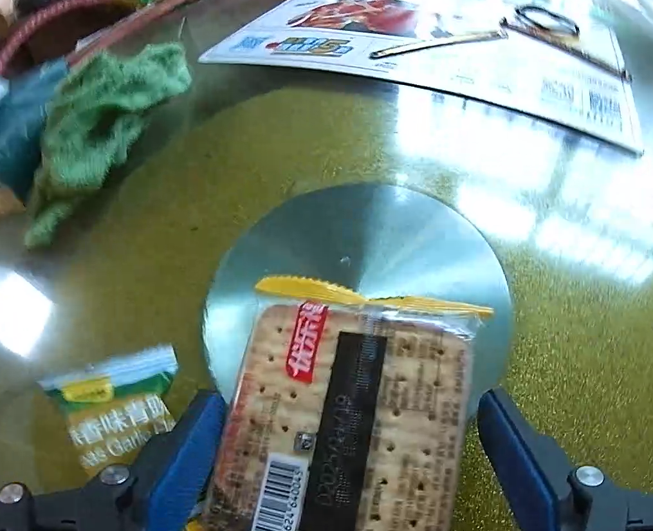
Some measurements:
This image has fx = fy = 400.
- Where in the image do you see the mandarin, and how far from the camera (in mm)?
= not found
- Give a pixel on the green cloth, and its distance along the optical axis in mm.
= (102, 120), 199 millimetres
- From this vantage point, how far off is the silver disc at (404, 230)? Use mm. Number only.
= 157
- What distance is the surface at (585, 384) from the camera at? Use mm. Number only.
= 114
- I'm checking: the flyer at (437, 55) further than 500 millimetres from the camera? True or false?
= false
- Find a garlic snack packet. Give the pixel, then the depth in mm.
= (118, 407), 101 millimetres
